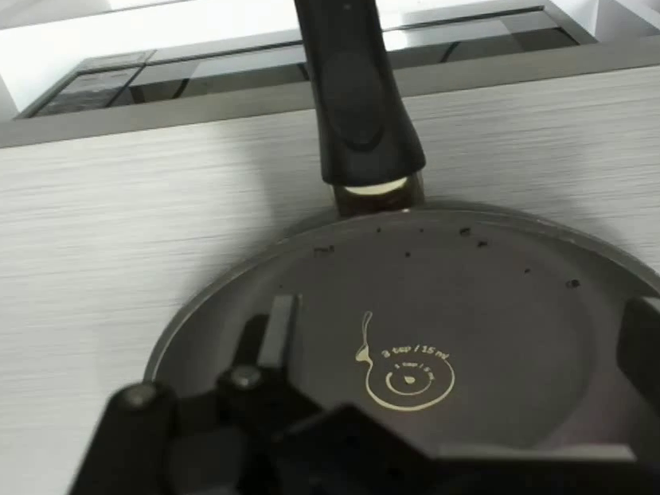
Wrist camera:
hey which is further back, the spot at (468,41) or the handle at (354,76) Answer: the spot at (468,41)
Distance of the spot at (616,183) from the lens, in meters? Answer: 0.29 m
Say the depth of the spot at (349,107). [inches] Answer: 8 in
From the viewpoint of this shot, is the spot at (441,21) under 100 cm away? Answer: yes
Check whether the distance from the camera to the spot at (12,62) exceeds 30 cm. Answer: yes
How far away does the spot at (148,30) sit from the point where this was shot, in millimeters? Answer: 676 mm
